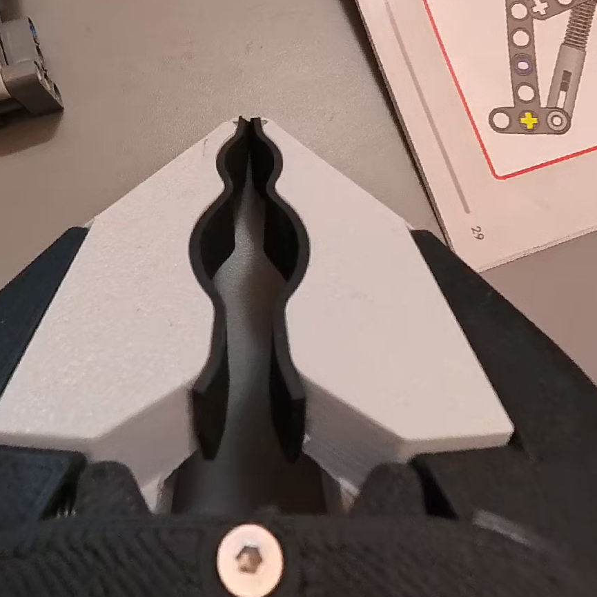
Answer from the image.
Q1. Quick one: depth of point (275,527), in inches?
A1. I'd estimate 2.3 inches.

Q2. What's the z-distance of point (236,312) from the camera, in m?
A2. Roughly 0.146 meters.

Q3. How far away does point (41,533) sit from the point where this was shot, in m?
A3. Looks like 0.056 meters.

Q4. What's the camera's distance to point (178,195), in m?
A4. Depth: 0.099 meters.

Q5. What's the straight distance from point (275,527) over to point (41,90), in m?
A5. Close to 0.116 meters.

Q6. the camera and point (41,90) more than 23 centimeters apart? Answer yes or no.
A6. No

